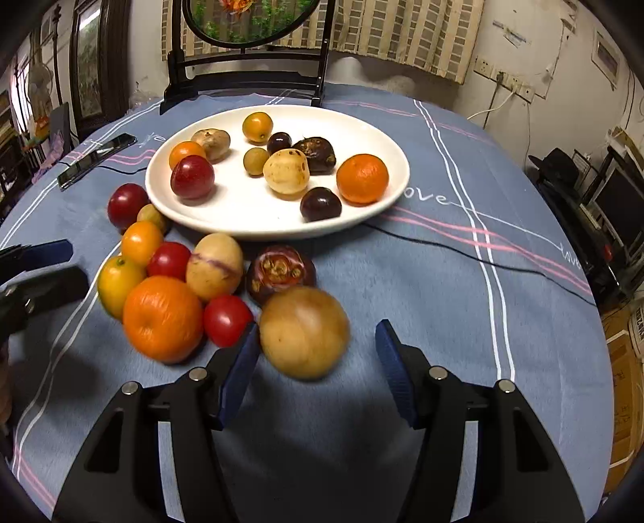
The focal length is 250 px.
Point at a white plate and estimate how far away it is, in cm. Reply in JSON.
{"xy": [378, 133], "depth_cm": 25.3}
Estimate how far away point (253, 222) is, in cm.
18.1
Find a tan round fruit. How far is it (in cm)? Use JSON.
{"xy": [304, 332], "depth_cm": 10.2}
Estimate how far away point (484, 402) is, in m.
0.061
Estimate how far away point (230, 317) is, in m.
0.113
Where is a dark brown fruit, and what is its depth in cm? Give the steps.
Pixel: (280, 272)
Edges: (246, 283), (308, 260)
Apparent size = sqrt((308 - 246)**2 + (283 - 260)**2) = 66 px
Physical size ~ 3.8 cm
Distance from the camera = focal length * physical size / apparent size = 250 * 3.8 / 66 = 14.4 cm
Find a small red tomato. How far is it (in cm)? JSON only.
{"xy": [228, 320], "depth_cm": 11.2}
